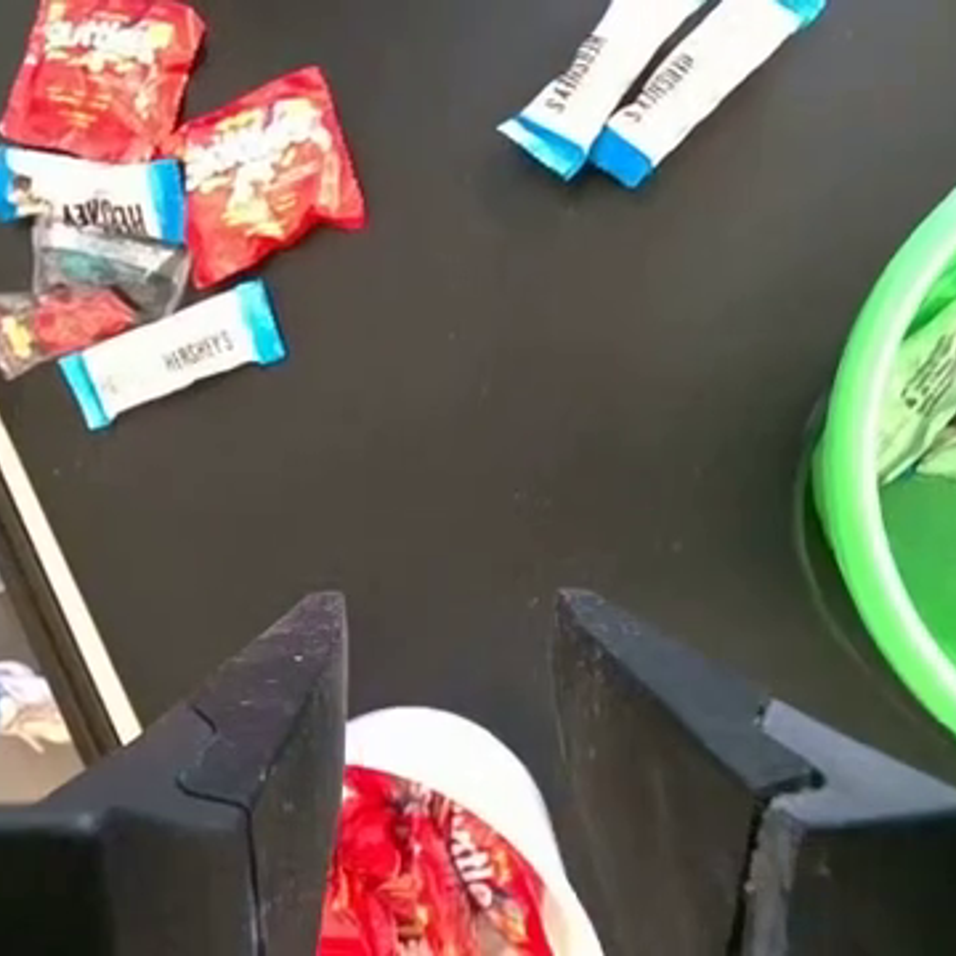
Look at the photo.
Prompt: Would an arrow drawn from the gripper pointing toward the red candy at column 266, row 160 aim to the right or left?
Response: Left

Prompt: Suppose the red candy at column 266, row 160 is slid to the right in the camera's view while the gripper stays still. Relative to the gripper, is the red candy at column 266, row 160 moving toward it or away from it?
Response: Toward it

